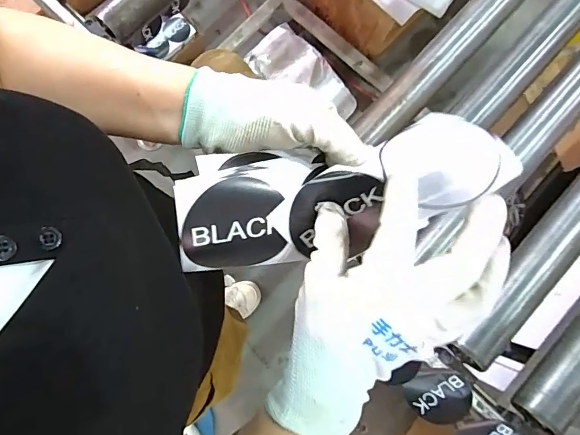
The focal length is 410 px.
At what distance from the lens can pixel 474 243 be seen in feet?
0.861

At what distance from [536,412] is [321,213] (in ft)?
1.522

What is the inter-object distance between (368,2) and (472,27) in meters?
0.517

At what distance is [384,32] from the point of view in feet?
3.590

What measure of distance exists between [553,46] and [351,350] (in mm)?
614

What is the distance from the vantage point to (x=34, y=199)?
0.565ft

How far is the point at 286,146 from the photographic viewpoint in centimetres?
30.3

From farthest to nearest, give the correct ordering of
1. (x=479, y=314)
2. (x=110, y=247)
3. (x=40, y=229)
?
(x=479, y=314), (x=110, y=247), (x=40, y=229)

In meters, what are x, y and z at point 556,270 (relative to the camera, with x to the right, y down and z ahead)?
(0.343, 0.065, 0.606)

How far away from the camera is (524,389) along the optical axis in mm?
597

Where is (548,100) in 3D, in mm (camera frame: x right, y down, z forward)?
(362, -170, 635)

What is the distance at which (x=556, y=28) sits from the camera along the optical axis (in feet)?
2.105

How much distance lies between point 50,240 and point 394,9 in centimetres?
104.3

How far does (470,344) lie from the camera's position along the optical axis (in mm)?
575

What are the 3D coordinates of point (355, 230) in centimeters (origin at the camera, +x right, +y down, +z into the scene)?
(4.7, 0.8, 32.3)

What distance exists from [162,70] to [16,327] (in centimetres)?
19.5

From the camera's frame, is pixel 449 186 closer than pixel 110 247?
No

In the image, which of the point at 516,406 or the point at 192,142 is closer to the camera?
the point at 192,142

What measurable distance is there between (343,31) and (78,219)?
1.248 meters

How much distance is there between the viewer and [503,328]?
1.921 feet

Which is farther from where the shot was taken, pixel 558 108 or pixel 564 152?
pixel 564 152

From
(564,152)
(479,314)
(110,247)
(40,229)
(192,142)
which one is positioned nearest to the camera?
(40,229)

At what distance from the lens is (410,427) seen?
122.2 centimetres
